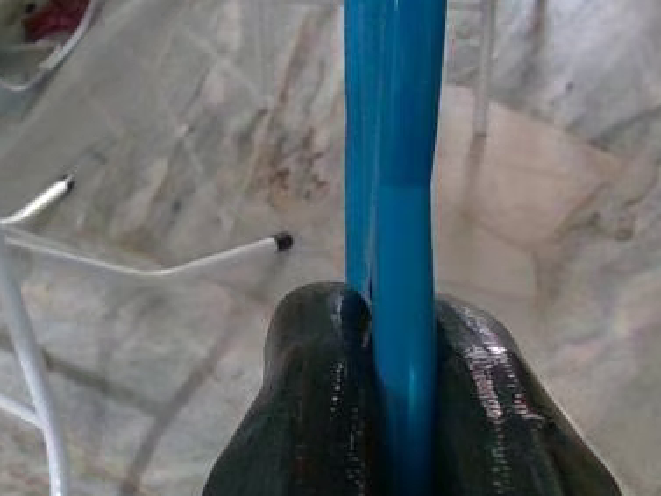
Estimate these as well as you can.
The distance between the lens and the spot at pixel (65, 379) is 1058 mm.
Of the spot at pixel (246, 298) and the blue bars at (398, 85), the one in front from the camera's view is the blue bars at (398, 85).
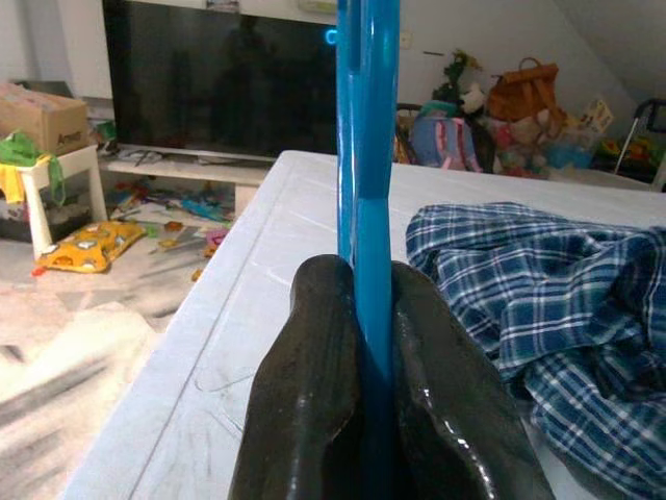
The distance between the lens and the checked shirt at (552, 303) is 203 mm.
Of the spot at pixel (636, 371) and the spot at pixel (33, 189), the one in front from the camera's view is the spot at pixel (636, 371).
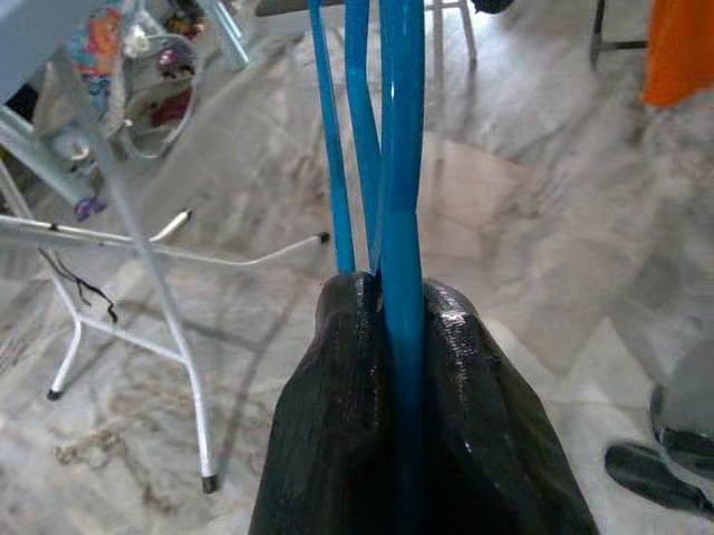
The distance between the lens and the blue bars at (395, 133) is 69 mm.
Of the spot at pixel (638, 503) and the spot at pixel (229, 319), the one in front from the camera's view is the spot at pixel (638, 503).
